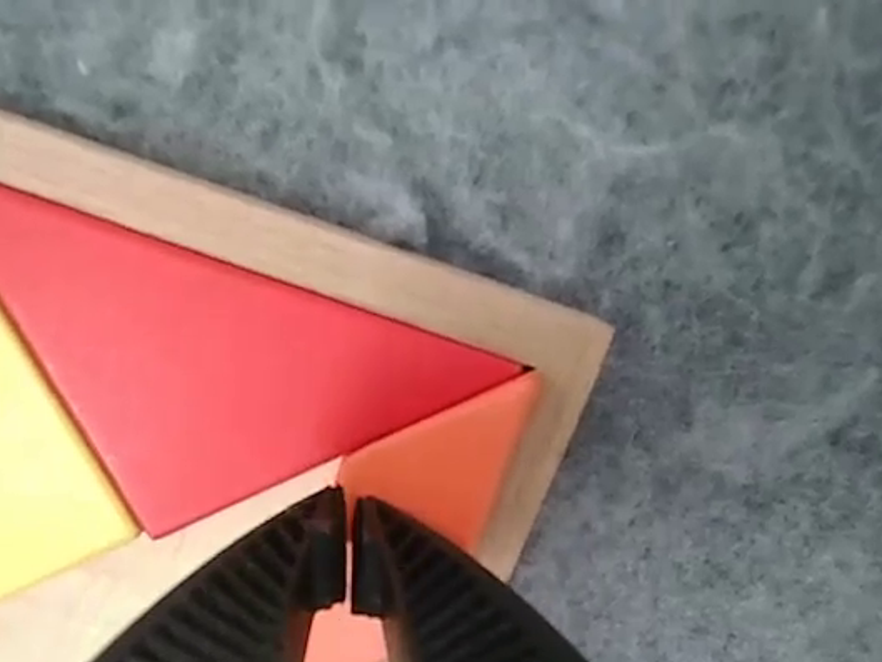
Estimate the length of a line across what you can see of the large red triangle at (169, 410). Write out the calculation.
Physical span ≈ 4.5 cm
Endpoints: (135, 513), (221, 262)
Span in the image = √((221 − 135)² + (513 − 262)²) = 265 px
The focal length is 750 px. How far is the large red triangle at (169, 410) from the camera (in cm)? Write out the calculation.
Distance from the camera = focal length × physical span ÷ span in the image = 750 × 4.5 ÷ 265 = 12.7 cm
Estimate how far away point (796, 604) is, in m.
0.141
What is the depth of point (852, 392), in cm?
12.9
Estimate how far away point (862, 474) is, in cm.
13.3
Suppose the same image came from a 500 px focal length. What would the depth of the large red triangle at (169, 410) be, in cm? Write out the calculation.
Distance from the camera = focal length × physical span ÷ span in the image = 500 × 4.5 ÷ 265 = 8.5 cm
